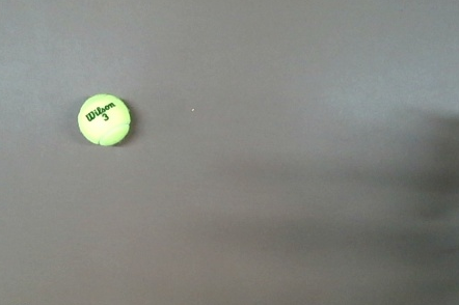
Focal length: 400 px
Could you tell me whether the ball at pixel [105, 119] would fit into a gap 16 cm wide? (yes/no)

yes

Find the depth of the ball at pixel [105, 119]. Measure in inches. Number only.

20.4

